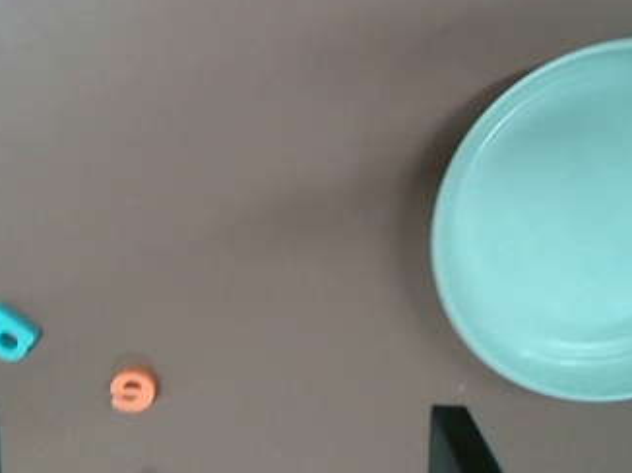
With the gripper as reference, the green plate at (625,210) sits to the right.
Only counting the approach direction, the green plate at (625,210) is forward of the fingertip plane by 24 centimetres.
